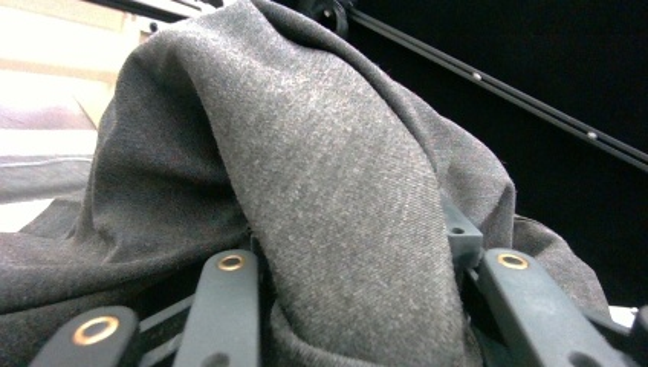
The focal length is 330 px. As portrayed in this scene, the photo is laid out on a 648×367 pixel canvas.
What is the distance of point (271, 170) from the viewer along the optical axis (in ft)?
0.23

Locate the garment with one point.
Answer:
(336, 199)
